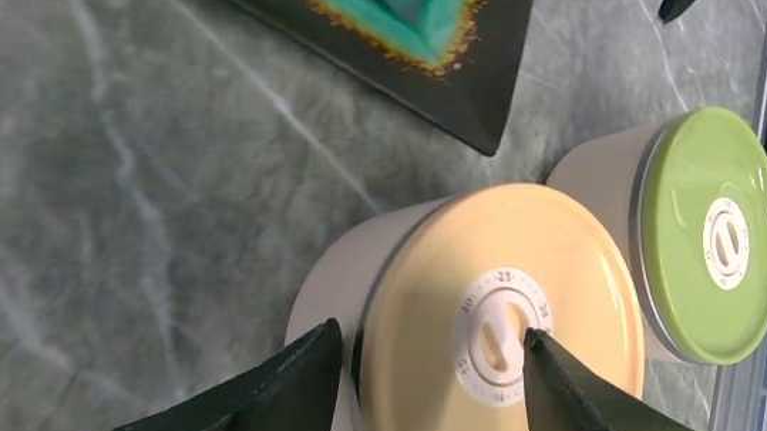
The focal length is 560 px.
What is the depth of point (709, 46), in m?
0.387
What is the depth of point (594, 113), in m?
0.307
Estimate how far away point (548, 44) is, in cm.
28.5
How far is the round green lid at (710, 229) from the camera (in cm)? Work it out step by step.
Real size ≈ 10.8 cm
Edge pixels: (705, 110), (716, 361)
Size in the image = √((716 − 705)² + (361 − 110)²) = 251 px
Distance = focal length × real size ÷ size in the image = 560 × 10.8 ÷ 251 = 24.1 cm
